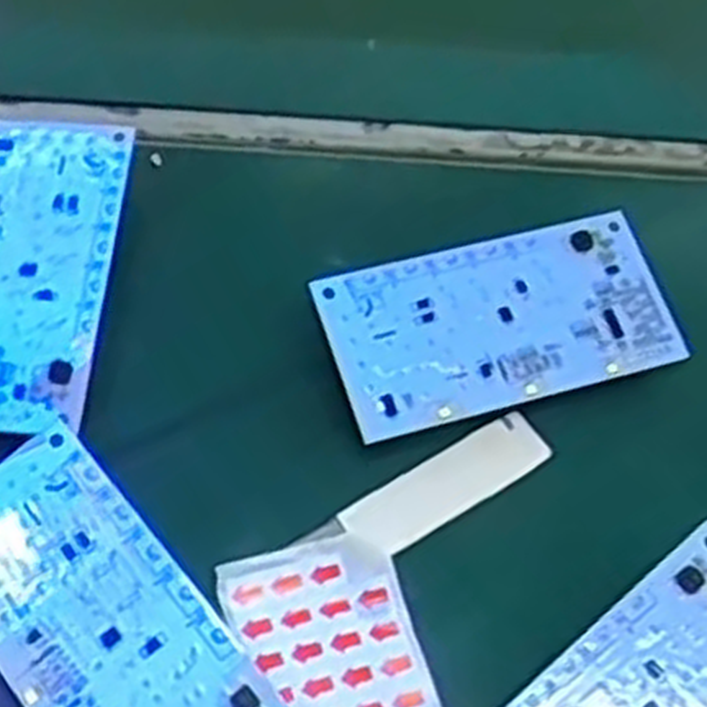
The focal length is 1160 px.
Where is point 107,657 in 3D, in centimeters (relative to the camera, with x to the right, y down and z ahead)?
(-6.8, 8.3, 32.0)

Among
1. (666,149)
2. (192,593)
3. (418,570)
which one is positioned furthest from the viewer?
(666,149)

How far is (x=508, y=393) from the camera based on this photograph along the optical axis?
14.89 inches

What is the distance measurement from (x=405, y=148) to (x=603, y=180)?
8.0 centimetres

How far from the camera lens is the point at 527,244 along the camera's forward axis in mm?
397

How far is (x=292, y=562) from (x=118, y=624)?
5.7 cm

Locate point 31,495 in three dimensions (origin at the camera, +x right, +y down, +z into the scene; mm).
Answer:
(-93, 41, 331)

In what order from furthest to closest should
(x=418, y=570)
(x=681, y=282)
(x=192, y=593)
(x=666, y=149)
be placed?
1. (x=681, y=282)
2. (x=666, y=149)
3. (x=418, y=570)
4. (x=192, y=593)

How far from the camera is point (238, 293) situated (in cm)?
45.9

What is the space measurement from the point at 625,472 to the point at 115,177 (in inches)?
7.60

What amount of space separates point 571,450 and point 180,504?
126mm

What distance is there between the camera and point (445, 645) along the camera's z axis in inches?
14.08

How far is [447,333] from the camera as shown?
379mm

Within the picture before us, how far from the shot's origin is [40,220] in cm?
37.6

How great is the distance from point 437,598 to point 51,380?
0.440 ft

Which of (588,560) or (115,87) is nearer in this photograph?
(588,560)

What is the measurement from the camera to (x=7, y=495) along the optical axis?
0.33 metres

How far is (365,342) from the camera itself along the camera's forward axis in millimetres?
372

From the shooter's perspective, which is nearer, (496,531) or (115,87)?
(496,531)

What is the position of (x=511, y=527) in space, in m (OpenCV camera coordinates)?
(0.048, 0.054, 0.378)

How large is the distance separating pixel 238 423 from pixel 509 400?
8.7cm

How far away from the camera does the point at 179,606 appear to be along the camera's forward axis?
0.33 meters

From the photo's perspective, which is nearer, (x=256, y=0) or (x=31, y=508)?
(x=31, y=508)
